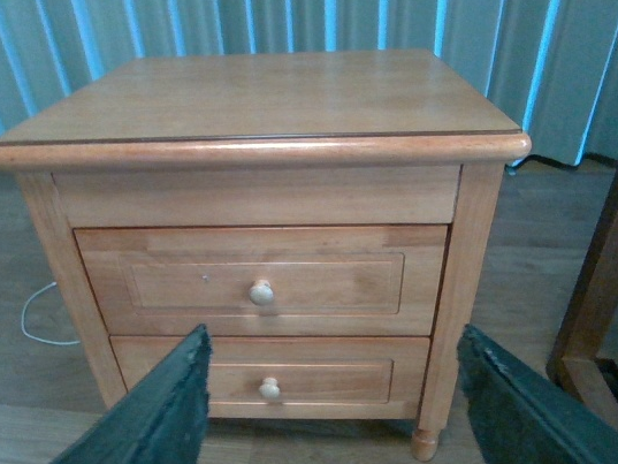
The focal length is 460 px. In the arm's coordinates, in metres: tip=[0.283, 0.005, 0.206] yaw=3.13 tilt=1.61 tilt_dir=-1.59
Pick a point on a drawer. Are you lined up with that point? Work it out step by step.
Drawer: at (185, 284)
Spot straight below the gripper: below the picture
Error right in the picture ≈ -0.130 m
Error up in the picture ≈ 0.326 m
Picture right, in the arm's axes = (cos(yaw), sin(yaw)) = (cos(3.13), sin(3.13)) = (-1.000, 0.012)
Picture up, in the arm's axes = (-sin(yaw), cos(yaw)) = (-0.012, -1.000)
Move = error right * picture right + error up * picture up = -0.130 * (-1.000, 0.012) + 0.326 * (-0.012, -1.000) = (0.126, -0.328) m
Goal = tip + move = (0.283, 0.005) + (0.126, -0.328) = (0.409, -0.323) m
Distance to move = sqrt(0.126^2 + (-0.328)^2) = 0.351 m
Lined up (within 0.02 m)? 0.351 >= 0.02, so no
